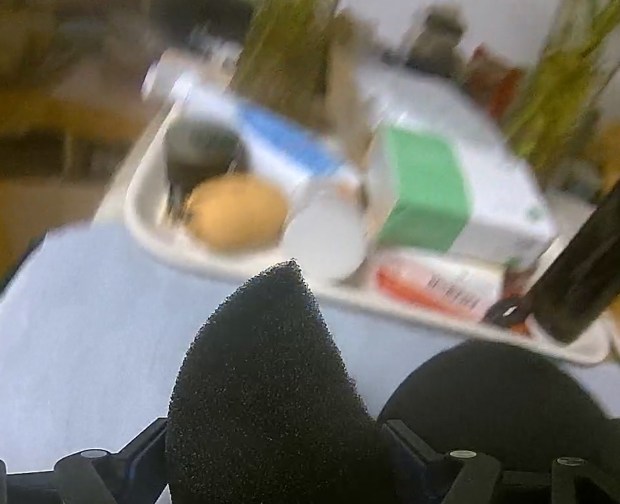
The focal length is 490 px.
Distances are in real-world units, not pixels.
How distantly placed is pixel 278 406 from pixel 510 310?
30.9cm

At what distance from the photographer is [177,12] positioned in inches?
24.12

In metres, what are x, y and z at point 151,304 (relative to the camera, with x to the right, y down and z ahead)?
(-0.093, 0.030, 0.278)

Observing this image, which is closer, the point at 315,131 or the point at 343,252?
the point at 343,252

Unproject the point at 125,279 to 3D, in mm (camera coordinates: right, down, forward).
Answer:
(-113, 15, 285)

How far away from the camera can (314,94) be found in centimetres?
40.9

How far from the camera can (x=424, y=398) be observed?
0.205 metres

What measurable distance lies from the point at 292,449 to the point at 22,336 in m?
0.207

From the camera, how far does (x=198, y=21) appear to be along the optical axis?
611 mm

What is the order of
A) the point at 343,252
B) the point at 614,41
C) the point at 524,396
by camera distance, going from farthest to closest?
the point at 614,41 → the point at 343,252 → the point at 524,396

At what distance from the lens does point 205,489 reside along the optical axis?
0.099 m

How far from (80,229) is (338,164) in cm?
19.6

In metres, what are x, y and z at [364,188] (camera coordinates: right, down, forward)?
(0.040, -0.048, 0.362)

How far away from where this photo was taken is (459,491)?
0.080 meters

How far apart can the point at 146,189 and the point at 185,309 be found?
0.101 m

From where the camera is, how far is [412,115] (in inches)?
15.72

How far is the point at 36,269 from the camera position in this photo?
0.277 m

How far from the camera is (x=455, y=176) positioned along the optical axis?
33.3 centimetres

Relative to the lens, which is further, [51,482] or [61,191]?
[61,191]

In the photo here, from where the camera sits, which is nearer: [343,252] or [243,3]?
[343,252]

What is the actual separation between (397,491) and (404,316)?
8.97 inches

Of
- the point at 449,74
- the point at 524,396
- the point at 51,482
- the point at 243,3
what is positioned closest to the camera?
the point at 51,482

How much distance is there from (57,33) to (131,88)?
9.94 inches
